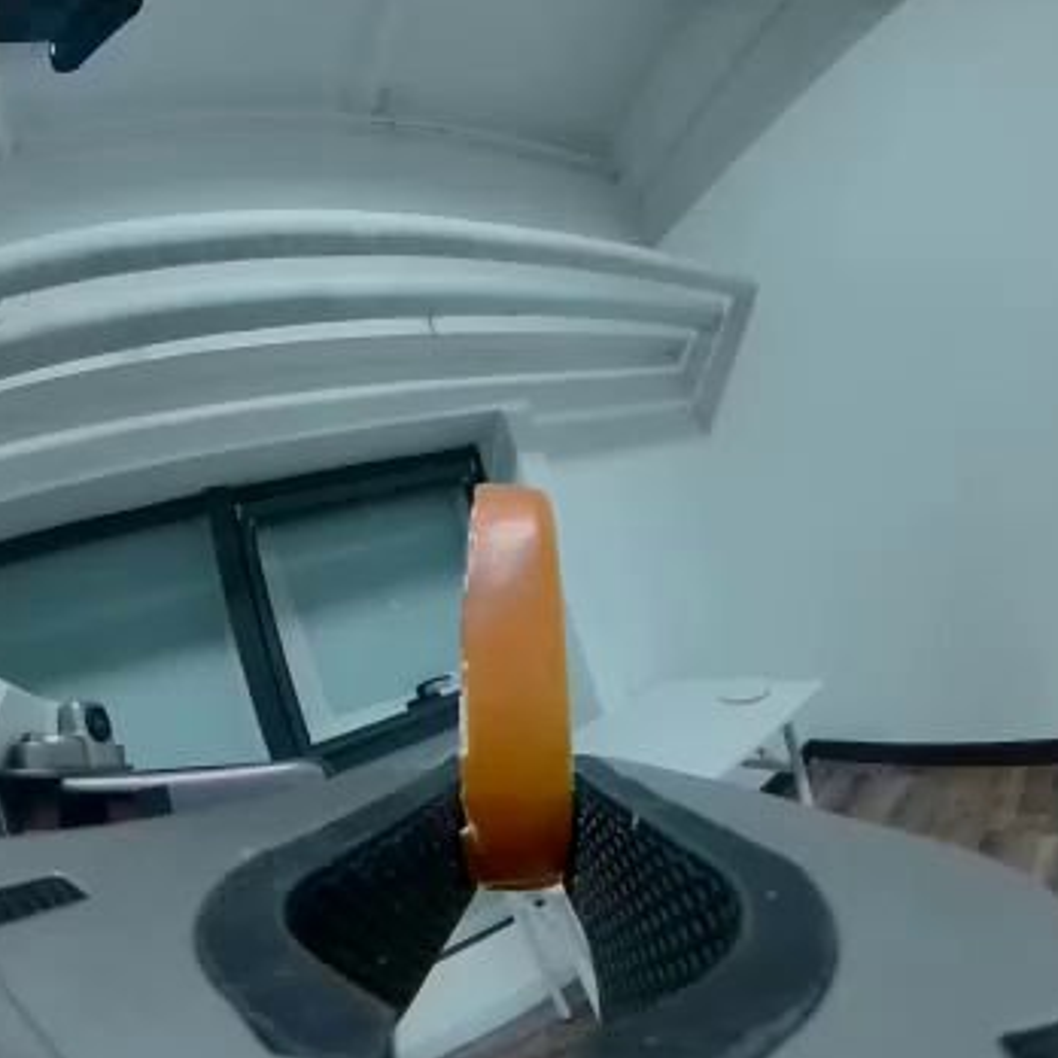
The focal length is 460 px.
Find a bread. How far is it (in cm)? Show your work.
Position in the image: (512, 670)
Edges: (463, 687), (570, 687)
Apparent span = 570 - 463 = 107 px
Physical span ≈ 2.3 cm
Depth = focal length · physical span / apparent span = 460 · 2.3 / 107 = 9.9 cm
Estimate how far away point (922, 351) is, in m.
1.08
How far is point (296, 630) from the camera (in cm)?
136.1
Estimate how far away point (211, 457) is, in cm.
110.1
